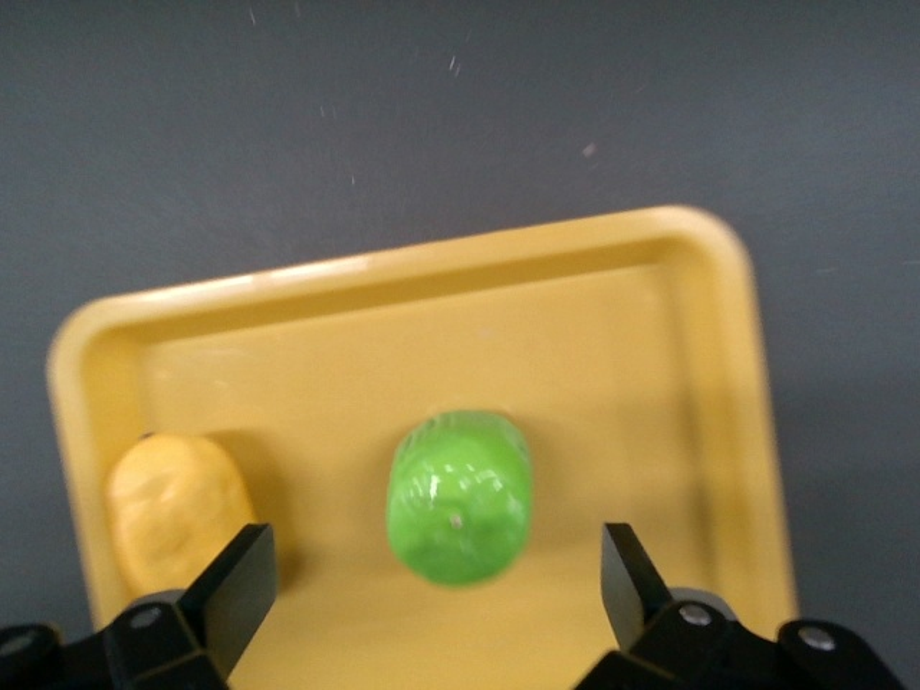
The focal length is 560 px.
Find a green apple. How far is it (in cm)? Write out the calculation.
Pixel: (460, 496)
Endpoints: (387, 498), (532, 498)
Size in the image = 532 - 387 = 145 px
True size ~ 5.8 cm
Distance = focal length * true size / size in the image = 560 * 5.8 / 145 = 22.4 cm
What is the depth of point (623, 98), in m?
0.288
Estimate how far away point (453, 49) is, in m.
0.289
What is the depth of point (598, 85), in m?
0.288
